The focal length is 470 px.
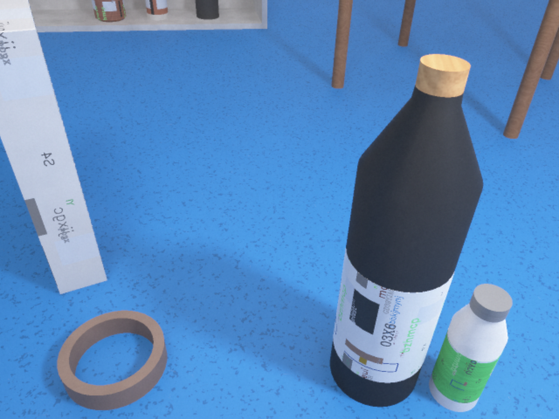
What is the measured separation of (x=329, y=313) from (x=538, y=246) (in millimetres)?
318

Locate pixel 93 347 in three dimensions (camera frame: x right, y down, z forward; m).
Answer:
(-0.188, 0.140, 0.482)

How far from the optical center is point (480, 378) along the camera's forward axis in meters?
0.40

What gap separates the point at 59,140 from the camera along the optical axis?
44.2 cm

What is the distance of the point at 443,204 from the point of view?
0.29m

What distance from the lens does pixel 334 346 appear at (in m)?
0.44

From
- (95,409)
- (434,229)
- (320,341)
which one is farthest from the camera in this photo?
(320,341)

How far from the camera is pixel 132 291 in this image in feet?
1.78

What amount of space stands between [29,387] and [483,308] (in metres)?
0.41

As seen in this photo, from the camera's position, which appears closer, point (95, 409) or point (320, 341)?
point (95, 409)

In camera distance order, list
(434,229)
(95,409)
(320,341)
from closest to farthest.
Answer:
(434,229)
(95,409)
(320,341)

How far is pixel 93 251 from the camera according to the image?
20.72 inches

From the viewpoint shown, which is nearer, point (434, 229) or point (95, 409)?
point (434, 229)

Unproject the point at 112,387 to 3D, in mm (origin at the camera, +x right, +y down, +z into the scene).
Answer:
(-148, 157, 421)

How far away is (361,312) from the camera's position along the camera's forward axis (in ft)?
1.22

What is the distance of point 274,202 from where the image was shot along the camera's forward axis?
68.7cm

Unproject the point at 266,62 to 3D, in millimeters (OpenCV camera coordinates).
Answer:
(-30, -363, 1153)

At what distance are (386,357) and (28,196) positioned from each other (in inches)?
14.33

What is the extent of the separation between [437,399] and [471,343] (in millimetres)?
92

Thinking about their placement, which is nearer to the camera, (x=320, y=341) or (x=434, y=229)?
(x=434, y=229)

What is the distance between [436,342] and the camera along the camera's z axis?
1.613 ft

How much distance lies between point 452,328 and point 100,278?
1.275 feet

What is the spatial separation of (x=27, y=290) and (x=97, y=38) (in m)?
0.92
